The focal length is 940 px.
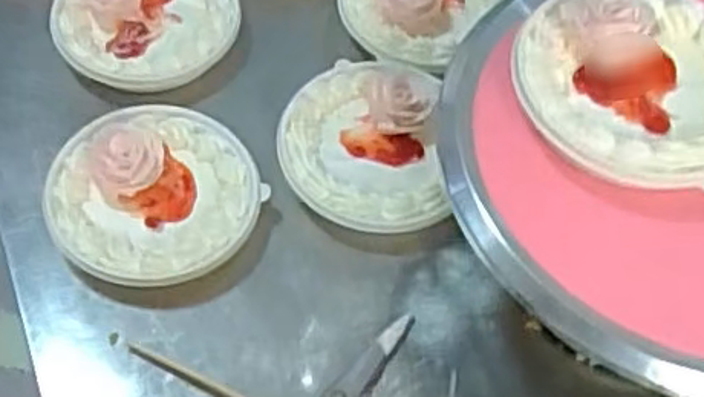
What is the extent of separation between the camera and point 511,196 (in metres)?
0.525

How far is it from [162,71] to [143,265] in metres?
0.159

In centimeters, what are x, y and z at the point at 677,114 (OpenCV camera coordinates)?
(17.2, -4.5, 52.5)

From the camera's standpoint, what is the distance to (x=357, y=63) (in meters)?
0.679

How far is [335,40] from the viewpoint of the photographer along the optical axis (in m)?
0.706

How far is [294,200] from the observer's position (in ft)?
2.084

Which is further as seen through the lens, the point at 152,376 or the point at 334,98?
the point at 334,98

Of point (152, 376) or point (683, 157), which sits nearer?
point (683, 157)

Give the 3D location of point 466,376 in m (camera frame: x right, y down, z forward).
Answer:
(0.069, 0.108, 0.582)

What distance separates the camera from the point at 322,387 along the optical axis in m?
0.560

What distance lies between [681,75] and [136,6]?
0.368m

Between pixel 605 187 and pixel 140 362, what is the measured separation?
288mm

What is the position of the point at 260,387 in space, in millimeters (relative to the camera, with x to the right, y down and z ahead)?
(-55, 113, 562)

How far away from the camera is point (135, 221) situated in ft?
1.959

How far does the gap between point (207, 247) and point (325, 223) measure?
88 millimetres

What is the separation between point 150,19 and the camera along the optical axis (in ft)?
2.261

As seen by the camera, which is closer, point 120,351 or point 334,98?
point 120,351

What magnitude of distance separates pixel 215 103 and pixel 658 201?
319 millimetres

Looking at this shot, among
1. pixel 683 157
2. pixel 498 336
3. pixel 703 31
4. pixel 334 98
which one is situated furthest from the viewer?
pixel 334 98

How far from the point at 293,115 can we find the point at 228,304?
5.51 inches

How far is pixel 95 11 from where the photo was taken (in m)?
0.681

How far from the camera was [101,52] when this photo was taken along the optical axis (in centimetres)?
66.1

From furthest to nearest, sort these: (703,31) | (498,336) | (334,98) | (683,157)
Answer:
(334,98)
(498,336)
(703,31)
(683,157)
